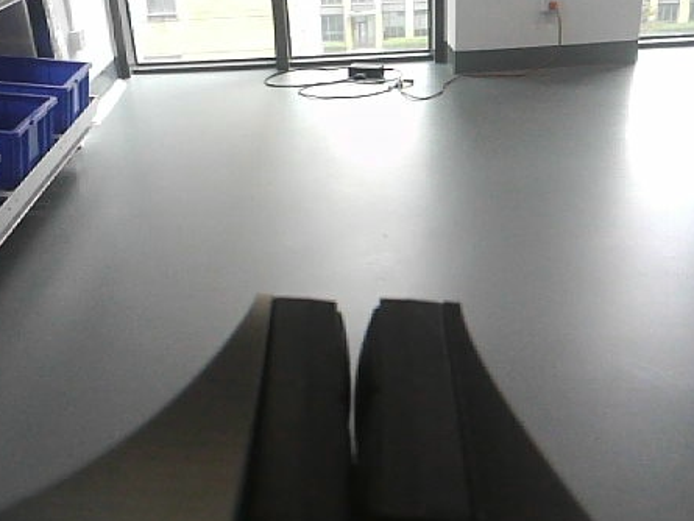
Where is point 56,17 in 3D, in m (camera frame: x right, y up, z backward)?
(-1.137, 0.951, -2.942)

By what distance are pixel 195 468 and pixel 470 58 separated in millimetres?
3626

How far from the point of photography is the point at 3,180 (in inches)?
79.45

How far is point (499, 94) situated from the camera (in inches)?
127.70

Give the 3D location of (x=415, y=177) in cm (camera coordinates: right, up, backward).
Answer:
(22.5, 27.1, -248.1)

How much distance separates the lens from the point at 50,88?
232.8 cm

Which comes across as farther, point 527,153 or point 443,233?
point 527,153

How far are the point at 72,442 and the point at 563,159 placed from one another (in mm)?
1774

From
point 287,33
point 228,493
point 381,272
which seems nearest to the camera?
point 228,493

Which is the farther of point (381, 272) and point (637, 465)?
point (381, 272)

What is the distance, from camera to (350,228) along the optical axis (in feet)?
7.153

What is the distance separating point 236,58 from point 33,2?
53.29 inches

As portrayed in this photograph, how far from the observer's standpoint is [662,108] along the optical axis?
2.964 metres

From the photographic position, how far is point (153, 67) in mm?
3844

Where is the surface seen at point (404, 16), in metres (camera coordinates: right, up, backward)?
(0.295, 1.229, -3.783)

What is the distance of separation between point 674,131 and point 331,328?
9.517ft

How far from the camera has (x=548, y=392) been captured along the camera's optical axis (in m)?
1.527

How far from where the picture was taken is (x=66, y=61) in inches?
101.76

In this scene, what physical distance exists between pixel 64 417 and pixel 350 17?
109.72 inches

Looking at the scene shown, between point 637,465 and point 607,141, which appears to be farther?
point 607,141

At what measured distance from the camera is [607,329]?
169.7cm

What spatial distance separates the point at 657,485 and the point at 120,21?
3273 mm

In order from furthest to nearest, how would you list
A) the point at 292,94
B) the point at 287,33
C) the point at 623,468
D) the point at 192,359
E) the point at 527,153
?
the point at 287,33, the point at 292,94, the point at 527,153, the point at 192,359, the point at 623,468
